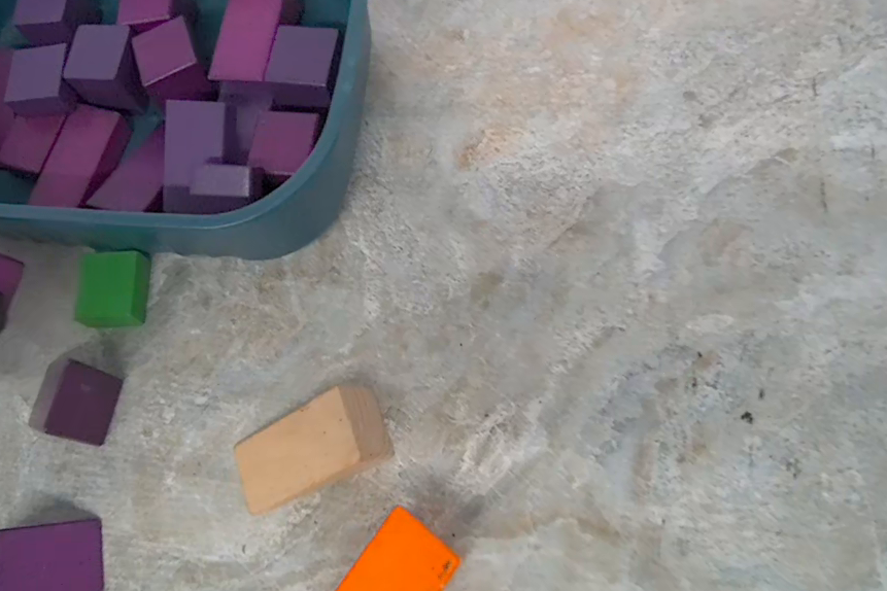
Operator: From the image, estimate how long the tan block @ 325,444 really is. I need it in cm. Number only.
Robot: 6.7
Operator: In this picture, how far from the camera is the tan block @ 325,444? I need it in cm. Number only.
Robot: 29.1
